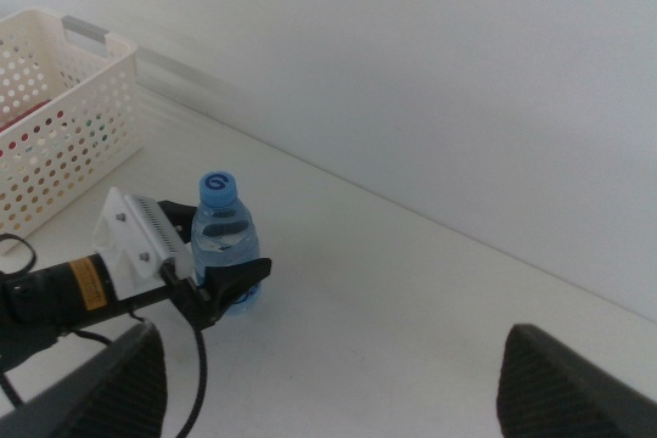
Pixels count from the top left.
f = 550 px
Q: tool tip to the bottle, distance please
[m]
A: ~0.372 metres
